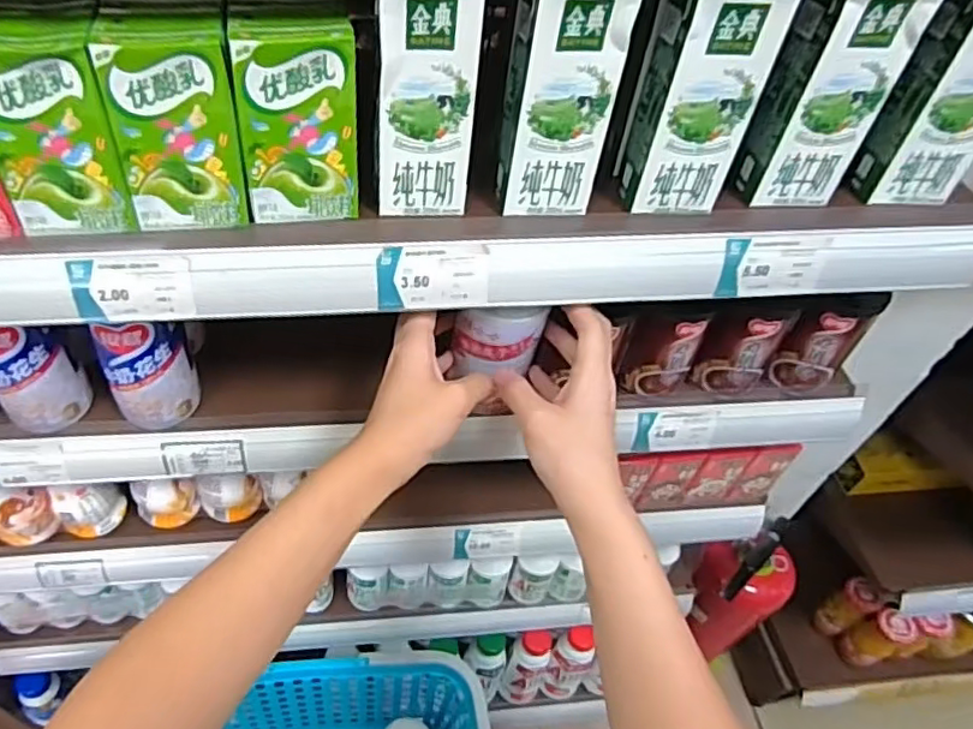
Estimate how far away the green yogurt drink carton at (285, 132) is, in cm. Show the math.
Edges: (288, 17), (296, 222)
Actual size ≈ 11.9 cm
Apparent size = √((296 - 288)² + (222 - 17)²) = 205 px
Focal length ≈ 700 px
Distance = focal length · actual size / apparent size = 700 · 11.9 / 205 = 40.6 cm
